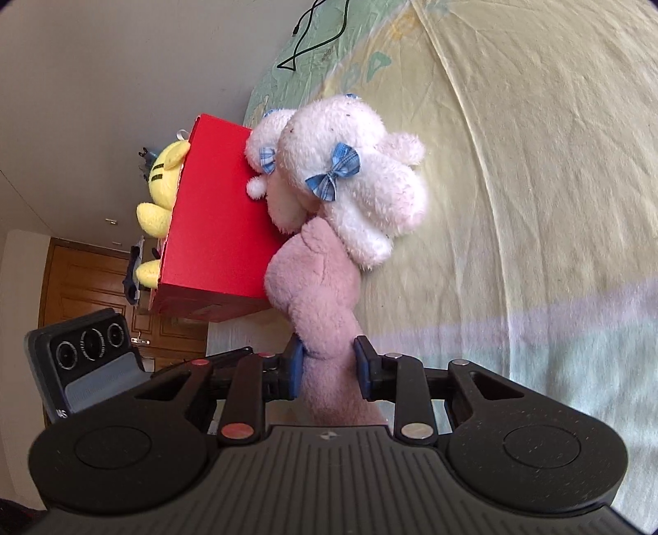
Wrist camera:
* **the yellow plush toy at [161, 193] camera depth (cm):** 26.1
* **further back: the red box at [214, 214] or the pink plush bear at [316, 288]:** red box
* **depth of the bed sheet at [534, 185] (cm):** 11.7
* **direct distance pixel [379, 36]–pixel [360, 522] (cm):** 35.1
